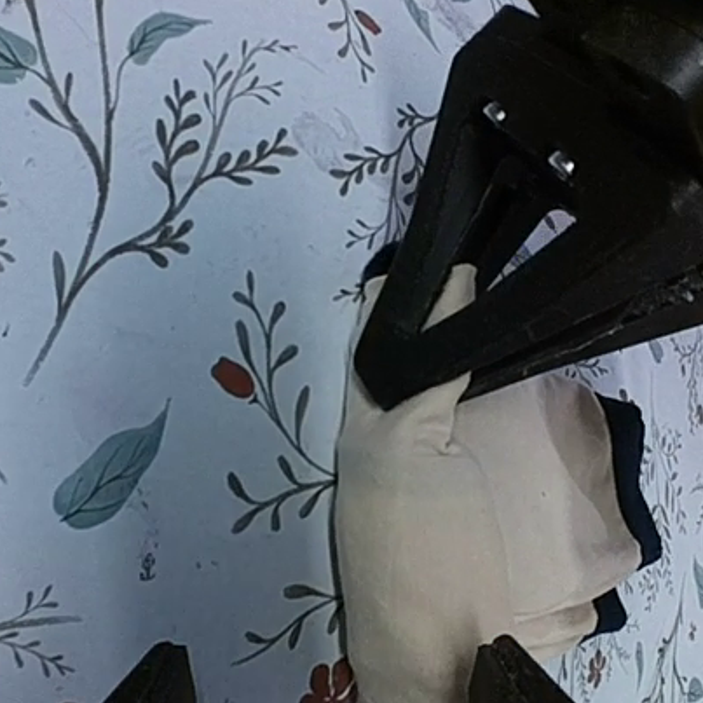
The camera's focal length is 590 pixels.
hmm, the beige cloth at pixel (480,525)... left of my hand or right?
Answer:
right
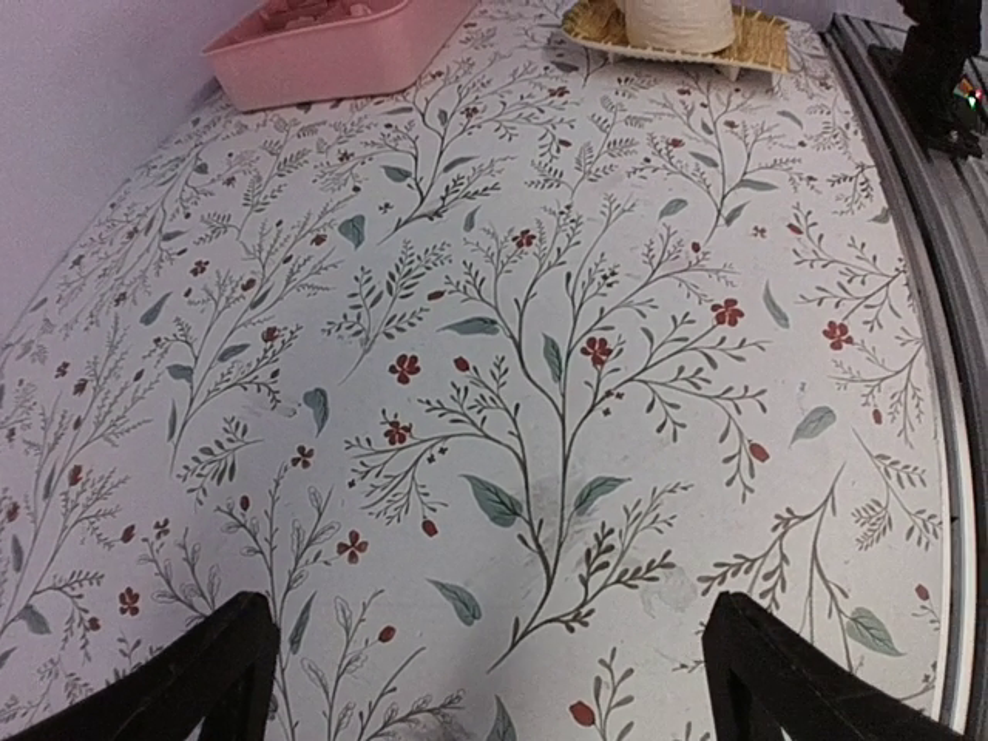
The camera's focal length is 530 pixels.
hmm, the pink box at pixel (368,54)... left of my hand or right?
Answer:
left
